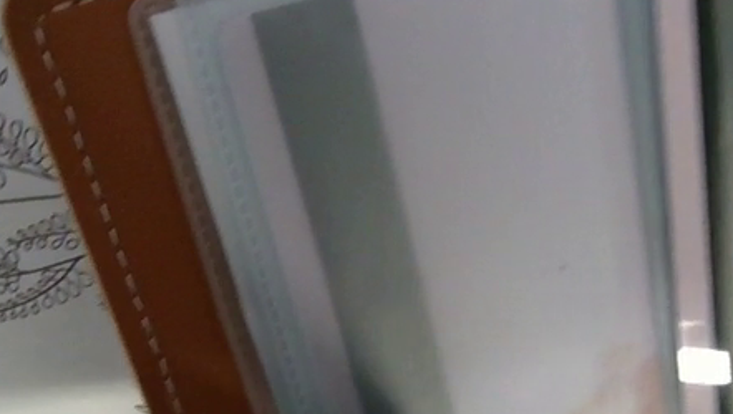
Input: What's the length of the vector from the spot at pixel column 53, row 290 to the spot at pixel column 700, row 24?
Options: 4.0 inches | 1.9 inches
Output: 4.0 inches
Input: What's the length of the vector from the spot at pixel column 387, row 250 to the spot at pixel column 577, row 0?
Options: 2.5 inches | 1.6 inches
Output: 1.6 inches
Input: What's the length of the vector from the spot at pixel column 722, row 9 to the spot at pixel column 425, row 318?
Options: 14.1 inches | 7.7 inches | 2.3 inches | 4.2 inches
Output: 2.3 inches
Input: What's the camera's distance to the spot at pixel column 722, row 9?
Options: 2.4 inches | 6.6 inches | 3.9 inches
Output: 3.9 inches
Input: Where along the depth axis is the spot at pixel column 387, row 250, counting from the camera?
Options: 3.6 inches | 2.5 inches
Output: 3.6 inches
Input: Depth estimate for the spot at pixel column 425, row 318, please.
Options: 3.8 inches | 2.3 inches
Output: 3.8 inches
